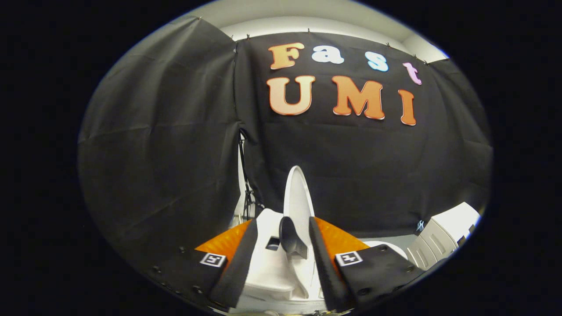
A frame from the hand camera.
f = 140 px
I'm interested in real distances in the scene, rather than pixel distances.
range the spot at pixel (x=253, y=114) to the spot at pixel (x=346, y=128)	69.7 cm
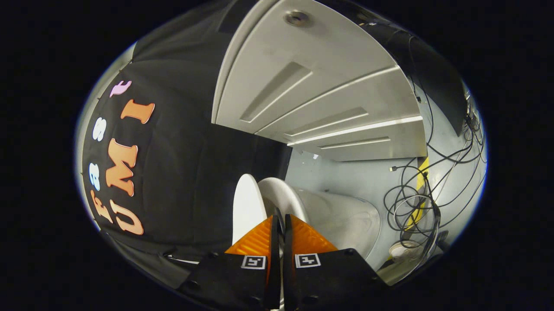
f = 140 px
range the spot at pixel (x=210, y=63) to the spot at pixel (x=183, y=204)	92.8 cm
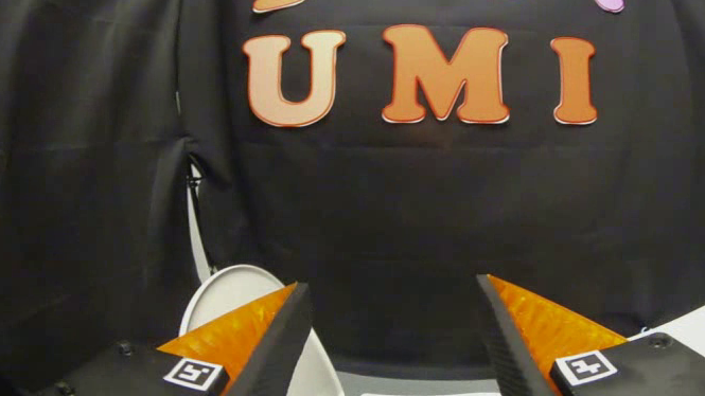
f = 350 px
range the spot at pixel (x=350, y=19) to the spot at pixel (x=241, y=83)	44.1 cm
